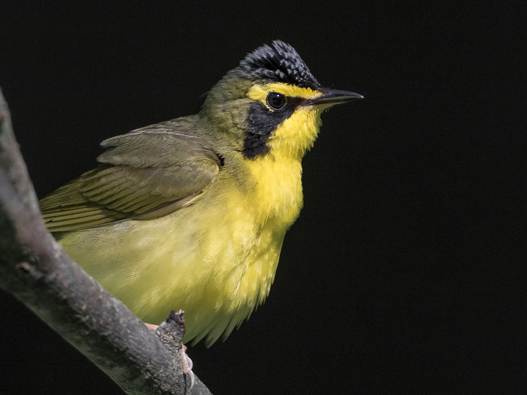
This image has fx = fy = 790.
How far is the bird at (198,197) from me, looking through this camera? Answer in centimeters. 20.9 cm
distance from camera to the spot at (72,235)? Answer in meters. 0.215 m
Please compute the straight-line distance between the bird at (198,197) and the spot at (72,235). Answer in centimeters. 3.7 cm
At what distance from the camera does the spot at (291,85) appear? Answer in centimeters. 22.1 cm
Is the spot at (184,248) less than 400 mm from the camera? Yes
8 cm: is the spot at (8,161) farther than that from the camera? Yes
